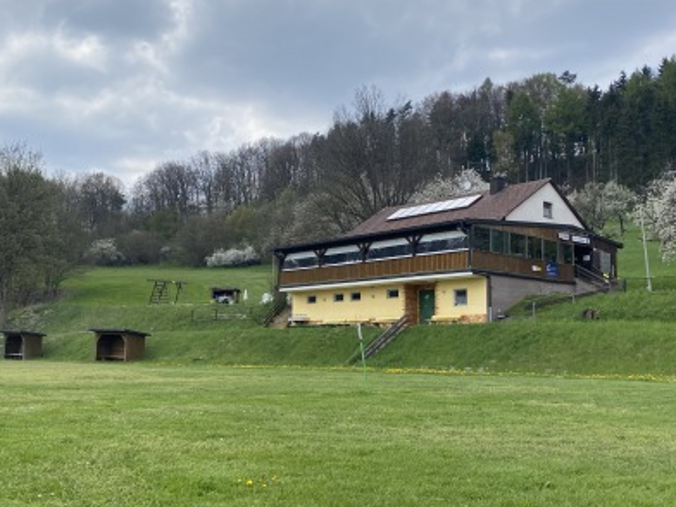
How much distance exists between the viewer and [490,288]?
38.5 m

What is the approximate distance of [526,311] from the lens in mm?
38232

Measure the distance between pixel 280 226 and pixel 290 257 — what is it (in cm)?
2779

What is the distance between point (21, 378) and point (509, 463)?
18.6 meters

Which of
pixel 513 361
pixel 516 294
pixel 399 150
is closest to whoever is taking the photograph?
pixel 513 361

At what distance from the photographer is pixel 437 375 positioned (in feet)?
87.3

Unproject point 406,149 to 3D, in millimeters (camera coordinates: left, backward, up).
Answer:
(-5419, -58772, 8323)

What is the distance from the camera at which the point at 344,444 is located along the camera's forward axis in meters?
9.16

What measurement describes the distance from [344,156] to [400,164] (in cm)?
468

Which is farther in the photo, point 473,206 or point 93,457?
point 473,206

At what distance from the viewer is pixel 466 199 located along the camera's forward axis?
47.4 metres

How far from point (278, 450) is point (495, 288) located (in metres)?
31.5

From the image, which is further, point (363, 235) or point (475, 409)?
point (363, 235)

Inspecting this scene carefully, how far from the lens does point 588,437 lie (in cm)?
1025

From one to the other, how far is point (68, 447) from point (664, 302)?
1218 inches

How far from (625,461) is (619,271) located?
5496 cm

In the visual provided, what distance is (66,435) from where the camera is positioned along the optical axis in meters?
9.37

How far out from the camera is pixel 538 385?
20.5m

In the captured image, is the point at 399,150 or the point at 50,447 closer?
the point at 50,447

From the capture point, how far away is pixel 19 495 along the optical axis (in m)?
6.10

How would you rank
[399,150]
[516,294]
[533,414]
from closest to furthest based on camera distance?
1. [533,414]
2. [516,294]
3. [399,150]

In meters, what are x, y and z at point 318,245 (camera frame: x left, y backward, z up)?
(1.23, -45.39, 0.48)

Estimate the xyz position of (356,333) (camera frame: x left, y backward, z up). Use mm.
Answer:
(-935, -38422, -4173)
